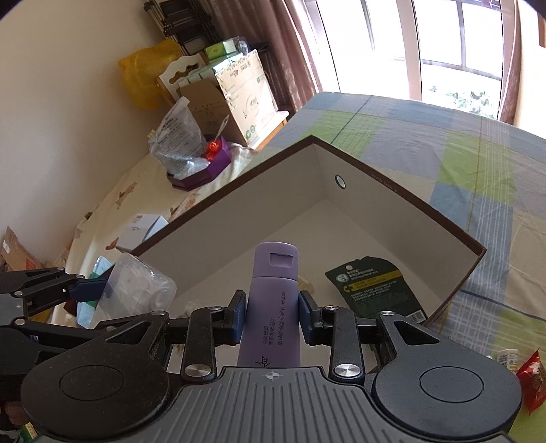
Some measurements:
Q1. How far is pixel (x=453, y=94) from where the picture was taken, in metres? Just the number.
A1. 1.384

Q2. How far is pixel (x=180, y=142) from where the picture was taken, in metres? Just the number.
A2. 1.067

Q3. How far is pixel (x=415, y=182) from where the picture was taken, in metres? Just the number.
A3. 0.360

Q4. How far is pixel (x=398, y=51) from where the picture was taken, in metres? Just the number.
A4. 1.174

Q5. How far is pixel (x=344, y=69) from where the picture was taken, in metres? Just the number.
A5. 1.528

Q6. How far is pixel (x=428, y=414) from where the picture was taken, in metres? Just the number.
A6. 0.036

